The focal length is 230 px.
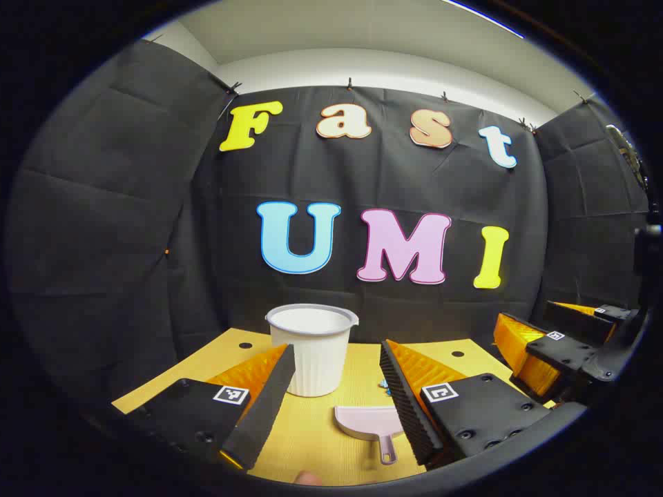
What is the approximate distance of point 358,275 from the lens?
31.10 inches

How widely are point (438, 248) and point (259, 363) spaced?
0.81 m

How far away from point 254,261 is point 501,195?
113.5 cm

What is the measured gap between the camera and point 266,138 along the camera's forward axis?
828 millimetres

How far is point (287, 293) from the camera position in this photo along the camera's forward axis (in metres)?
0.81

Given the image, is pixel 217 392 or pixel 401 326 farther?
pixel 401 326

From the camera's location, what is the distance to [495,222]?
768mm

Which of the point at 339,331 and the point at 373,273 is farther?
the point at 373,273

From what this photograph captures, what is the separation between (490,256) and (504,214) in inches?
9.55

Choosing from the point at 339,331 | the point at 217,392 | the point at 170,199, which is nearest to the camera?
the point at 217,392

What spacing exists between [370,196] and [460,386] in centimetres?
79.6

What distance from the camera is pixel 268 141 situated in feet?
2.71

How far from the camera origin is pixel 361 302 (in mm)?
790

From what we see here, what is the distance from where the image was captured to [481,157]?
78.6 centimetres

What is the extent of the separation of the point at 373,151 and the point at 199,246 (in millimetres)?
835

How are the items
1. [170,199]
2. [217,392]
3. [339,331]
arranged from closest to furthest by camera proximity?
[217,392]
[339,331]
[170,199]

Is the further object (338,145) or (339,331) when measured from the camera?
(338,145)

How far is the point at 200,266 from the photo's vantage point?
0.81 meters

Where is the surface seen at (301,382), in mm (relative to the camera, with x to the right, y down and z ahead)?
(-74, 372, 444)

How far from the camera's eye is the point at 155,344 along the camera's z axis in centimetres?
55.9

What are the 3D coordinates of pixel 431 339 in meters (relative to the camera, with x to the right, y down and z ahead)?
(0.417, 0.428, 0.783)

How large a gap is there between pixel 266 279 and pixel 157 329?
51.1 centimetres

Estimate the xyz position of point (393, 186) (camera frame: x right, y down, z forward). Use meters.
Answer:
(0.235, -0.268, 0.790)
